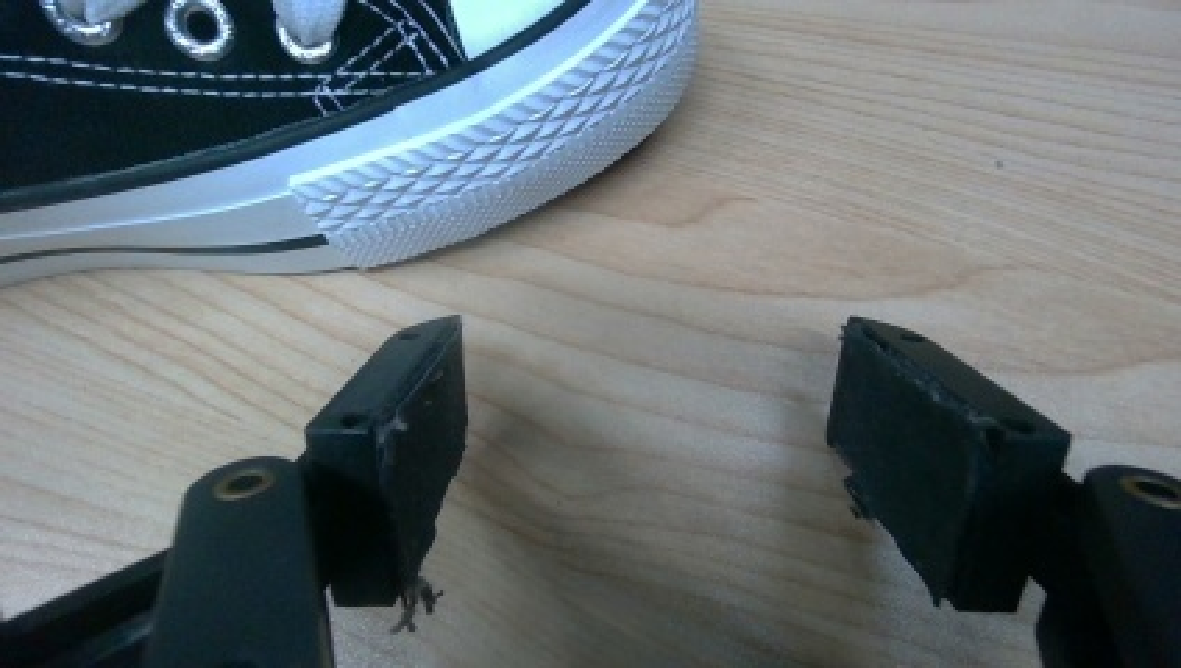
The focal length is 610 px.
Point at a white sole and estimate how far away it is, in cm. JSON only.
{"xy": [511, 134], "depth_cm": 10.8}
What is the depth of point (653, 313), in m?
0.123
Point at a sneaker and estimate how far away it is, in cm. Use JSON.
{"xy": [243, 134], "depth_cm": 10.6}
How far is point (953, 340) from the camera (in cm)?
11.6
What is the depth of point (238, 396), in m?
0.119
